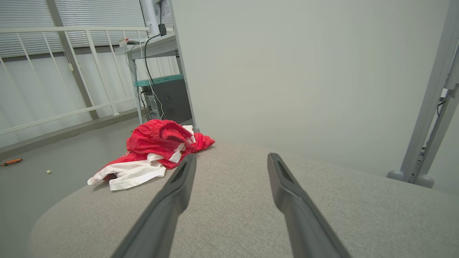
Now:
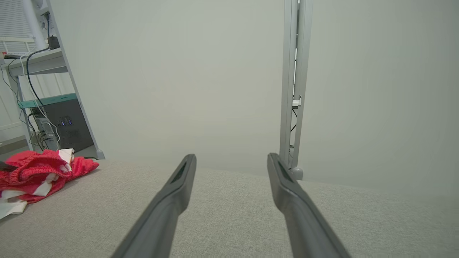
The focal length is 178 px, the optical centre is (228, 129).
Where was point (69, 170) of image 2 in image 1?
[194, 142]
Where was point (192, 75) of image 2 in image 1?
[301, 56]
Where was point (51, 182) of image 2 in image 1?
[181, 151]
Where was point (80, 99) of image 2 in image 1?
[186, 80]
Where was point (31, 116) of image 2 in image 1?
[142, 94]
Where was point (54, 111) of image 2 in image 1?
[158, 90]
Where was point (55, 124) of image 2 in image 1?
[160, 101]
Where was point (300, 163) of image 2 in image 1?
[432, 171]
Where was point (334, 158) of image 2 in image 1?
out of view
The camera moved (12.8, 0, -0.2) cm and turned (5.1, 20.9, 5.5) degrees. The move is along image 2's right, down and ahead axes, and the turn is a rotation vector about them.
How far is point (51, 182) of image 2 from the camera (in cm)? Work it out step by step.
Match in image 1: (181, 151)
Lens distortion: too large to triangulate
Depth ~ 37.6 cm
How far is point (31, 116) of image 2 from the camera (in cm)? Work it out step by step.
Match in image 1: (142, 94)
Lens distortion: too large to triangulate
Depth ~ 145.5 cm
